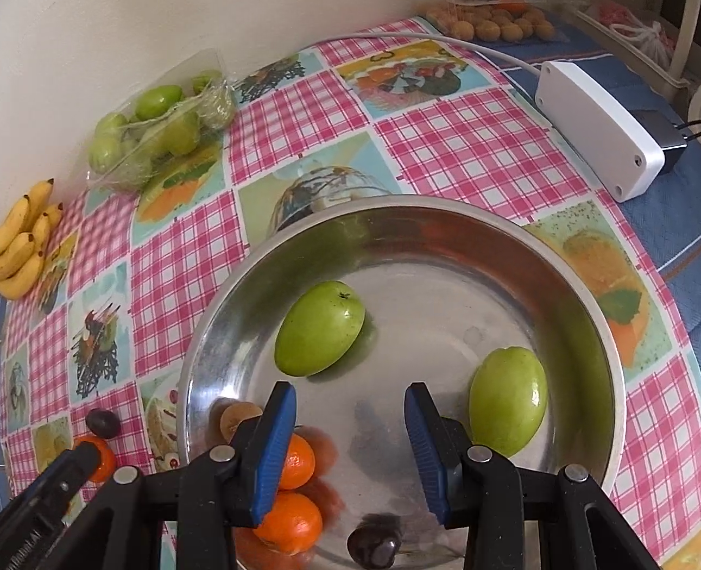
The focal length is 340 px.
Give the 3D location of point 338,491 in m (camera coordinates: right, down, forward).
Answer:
(-0.007, 0.113, 0.158)

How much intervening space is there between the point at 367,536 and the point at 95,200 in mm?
480

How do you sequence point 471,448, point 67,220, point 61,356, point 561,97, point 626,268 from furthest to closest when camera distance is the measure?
point 67,220 → point 61,356 → point 561,97 → point 626,268 → point 471,448

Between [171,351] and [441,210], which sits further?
[171,351]

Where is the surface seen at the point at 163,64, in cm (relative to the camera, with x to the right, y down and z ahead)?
(-22.6, -27.4, 29.4)

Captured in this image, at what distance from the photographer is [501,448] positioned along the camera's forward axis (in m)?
0.123

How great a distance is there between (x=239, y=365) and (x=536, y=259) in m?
0.177

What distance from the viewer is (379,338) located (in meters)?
0.185

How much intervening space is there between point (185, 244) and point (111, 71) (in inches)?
11.11

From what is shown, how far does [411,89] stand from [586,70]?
203 mm

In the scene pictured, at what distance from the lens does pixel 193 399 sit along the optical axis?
0.549 ft

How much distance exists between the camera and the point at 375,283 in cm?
19.5

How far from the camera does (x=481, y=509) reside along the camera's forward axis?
0.054 m

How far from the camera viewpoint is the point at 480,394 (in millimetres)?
135

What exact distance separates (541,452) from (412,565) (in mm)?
92

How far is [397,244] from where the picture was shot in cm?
19.1

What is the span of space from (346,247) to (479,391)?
10.8 centimetres

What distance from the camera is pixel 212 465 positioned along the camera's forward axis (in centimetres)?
7.0

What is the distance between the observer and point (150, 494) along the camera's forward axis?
0.204 ft

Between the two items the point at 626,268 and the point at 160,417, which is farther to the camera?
the point at 160,417

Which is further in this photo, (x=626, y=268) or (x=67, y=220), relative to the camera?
(x=67, y=220)

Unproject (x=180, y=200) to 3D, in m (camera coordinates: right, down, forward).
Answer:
(-0.156, -0.080, 0.272)

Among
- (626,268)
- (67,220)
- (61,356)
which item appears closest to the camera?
(626,268)
